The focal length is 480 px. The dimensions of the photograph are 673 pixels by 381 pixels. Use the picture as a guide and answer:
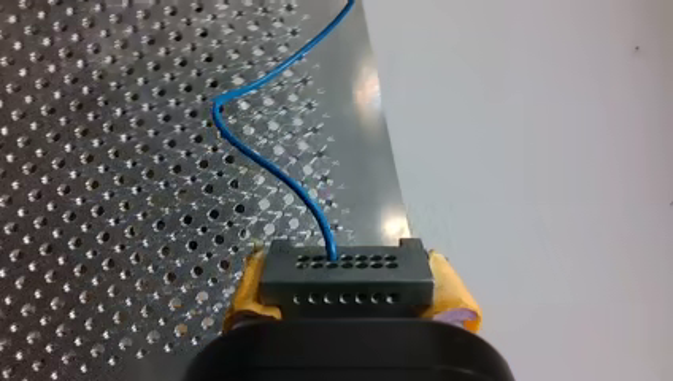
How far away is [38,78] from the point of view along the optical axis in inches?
13.93

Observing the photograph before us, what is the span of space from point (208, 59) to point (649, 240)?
0.432 m

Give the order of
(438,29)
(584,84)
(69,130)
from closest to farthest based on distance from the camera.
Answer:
(69,130) → (438,29) → (584,84)

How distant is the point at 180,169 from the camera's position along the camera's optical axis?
0.370 meters

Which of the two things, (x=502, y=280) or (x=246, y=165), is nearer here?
(x=246, y=165)

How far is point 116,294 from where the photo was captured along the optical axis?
35.8cm

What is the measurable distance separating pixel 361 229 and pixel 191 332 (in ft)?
0.502

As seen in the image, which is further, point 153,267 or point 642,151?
point 642,151

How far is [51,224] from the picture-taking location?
0.351 metres

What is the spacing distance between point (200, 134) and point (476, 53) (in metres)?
0.247

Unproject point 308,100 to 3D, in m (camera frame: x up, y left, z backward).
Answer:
(0.083, 0.024, -0.386)

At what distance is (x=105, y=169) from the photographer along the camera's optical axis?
0.362 m

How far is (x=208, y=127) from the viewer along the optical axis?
37.3 cm

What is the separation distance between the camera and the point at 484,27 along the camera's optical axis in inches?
16.69

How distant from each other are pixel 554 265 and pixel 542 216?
0.150 feet

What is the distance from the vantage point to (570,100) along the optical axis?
0.440 metres

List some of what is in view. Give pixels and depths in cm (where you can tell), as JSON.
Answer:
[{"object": "table", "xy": [96, 159], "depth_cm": 35.8}, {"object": "cable", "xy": [262, 162]}, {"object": "dark grey connector", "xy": [346, 278]}]

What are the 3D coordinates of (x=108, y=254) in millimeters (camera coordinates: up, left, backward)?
(-38, 171, -356)
